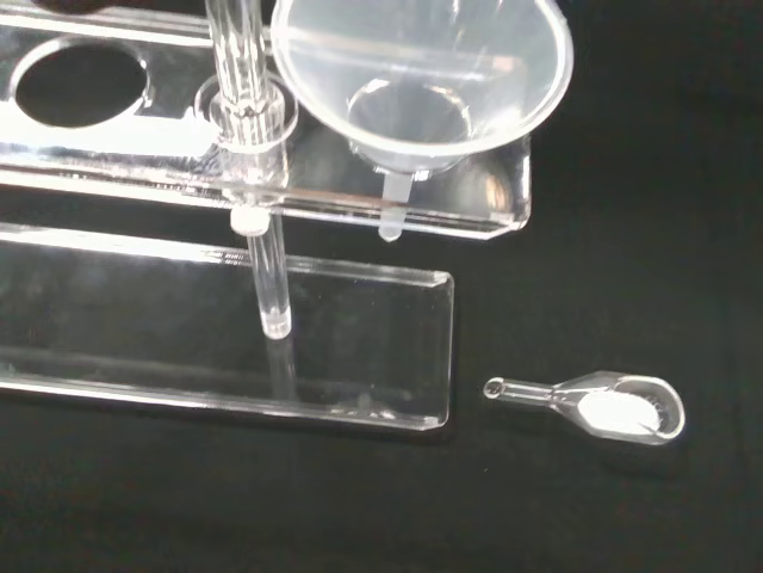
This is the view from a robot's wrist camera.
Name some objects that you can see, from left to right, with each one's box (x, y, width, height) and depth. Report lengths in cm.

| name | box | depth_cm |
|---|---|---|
| clear glass tube | [206, 0, 85, 340] | 25.1 |
| clear plastic funnel | [272, 0, 301, 179] | 25.1 |
| glass weighing scoop | [483, 372, 203, 73] | 40.1 |
| white powder | [578, 392, 82, 44] | 40.0 |

